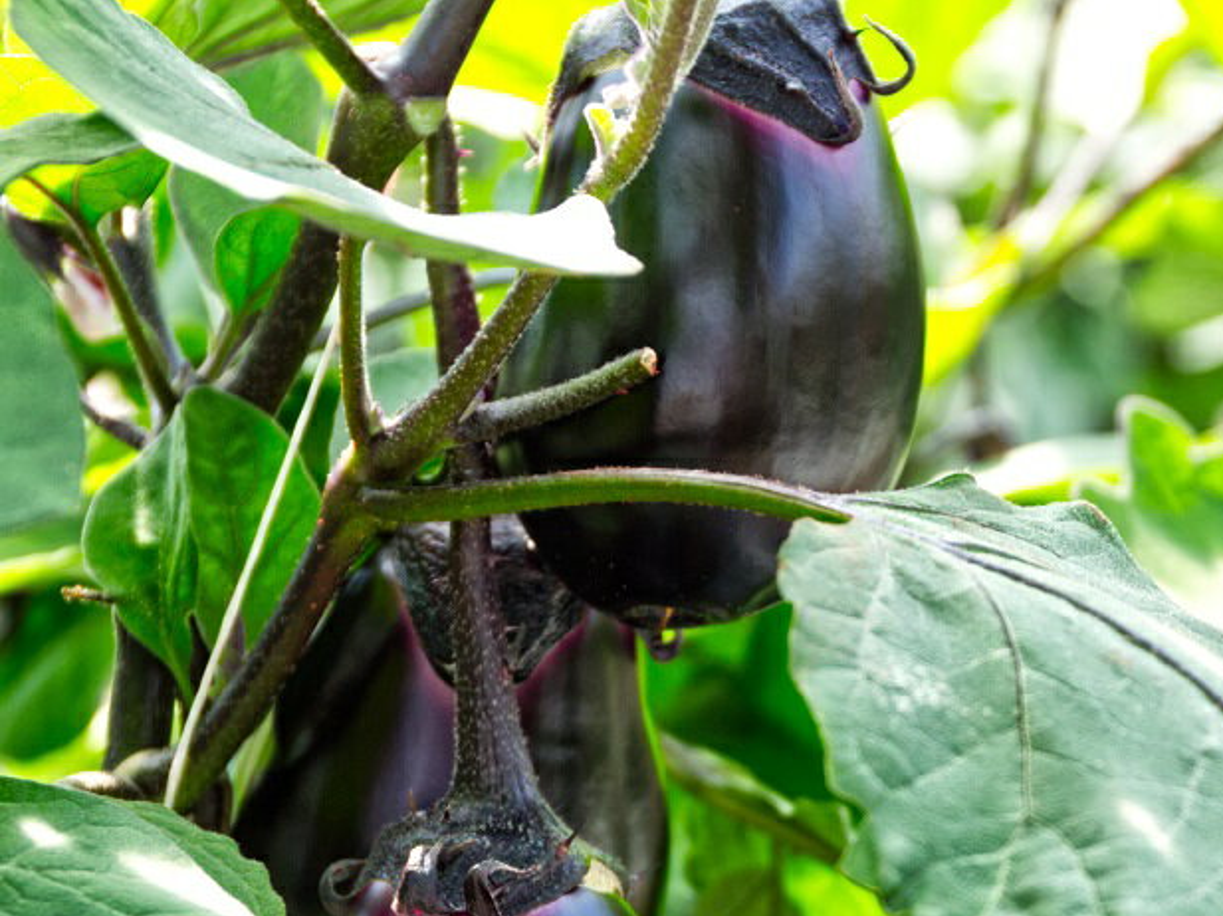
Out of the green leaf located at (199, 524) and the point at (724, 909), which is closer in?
green leaf located at (199, 524)

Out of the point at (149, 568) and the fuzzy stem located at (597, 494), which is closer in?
fuzzy stem located at (597, 494)

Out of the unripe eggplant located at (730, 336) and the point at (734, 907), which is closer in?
unripe eggplant located at (730, 336)

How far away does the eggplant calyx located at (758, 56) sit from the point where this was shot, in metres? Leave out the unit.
0.79

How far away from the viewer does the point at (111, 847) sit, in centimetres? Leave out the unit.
71

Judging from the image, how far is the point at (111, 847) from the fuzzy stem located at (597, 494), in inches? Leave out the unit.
5

